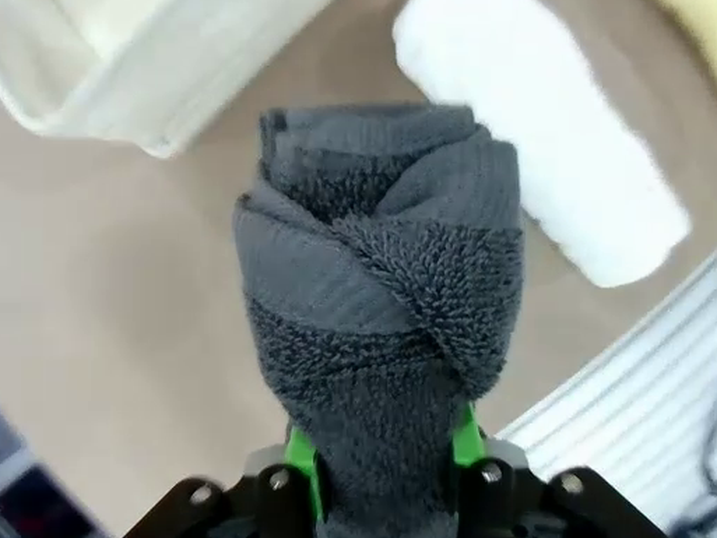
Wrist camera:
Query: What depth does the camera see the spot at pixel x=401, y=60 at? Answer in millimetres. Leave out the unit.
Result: 284
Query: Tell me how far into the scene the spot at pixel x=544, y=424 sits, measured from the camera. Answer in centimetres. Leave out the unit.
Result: 49.7
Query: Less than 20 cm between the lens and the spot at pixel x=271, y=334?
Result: yes
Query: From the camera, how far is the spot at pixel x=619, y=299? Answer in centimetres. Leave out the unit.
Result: 33.4
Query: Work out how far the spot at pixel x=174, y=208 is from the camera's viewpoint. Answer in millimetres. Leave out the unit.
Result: 357
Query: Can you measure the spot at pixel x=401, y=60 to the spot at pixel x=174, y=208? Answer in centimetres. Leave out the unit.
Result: 19.5
